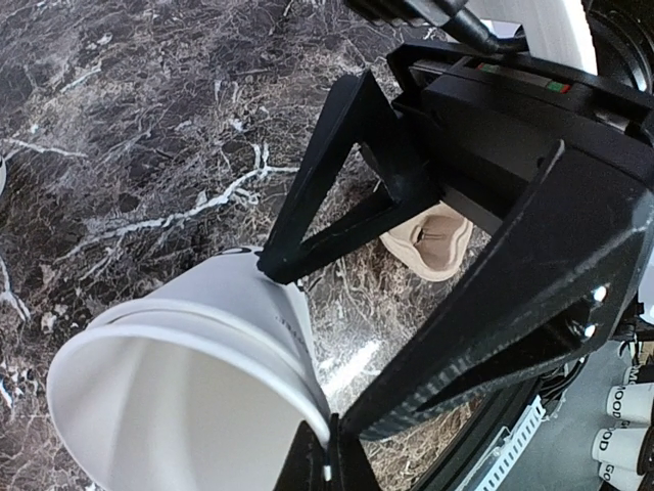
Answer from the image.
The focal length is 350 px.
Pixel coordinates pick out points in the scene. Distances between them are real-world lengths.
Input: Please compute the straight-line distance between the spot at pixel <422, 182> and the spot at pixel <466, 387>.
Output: Straight line: 92 millimetres.
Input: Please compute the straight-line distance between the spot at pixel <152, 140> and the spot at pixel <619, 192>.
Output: Straight line: 294 millimetres.
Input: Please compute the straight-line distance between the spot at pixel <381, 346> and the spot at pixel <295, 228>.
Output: Straight line: 209 millimetres.
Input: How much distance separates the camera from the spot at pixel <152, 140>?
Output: It's roughly 257 millimetres from the lens.
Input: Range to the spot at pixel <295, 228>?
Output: 128 millimetres.
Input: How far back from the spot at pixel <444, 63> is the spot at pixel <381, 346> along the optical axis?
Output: Around 199 millimetres, I think.
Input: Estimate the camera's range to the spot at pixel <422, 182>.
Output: Depth: 145 millimetres.
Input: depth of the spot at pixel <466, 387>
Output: 77 millimetres.
